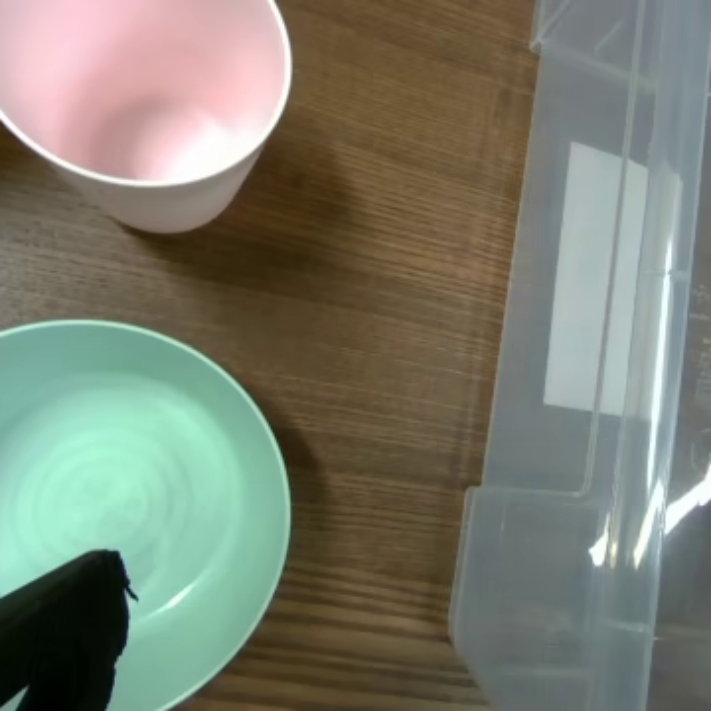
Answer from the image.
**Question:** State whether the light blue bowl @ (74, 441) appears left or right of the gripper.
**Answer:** left

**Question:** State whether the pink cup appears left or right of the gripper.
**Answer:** left

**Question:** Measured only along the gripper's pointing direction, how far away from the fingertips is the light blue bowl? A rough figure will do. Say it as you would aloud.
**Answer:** five inches

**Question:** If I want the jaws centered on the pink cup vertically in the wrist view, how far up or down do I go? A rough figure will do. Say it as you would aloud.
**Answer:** two inches up

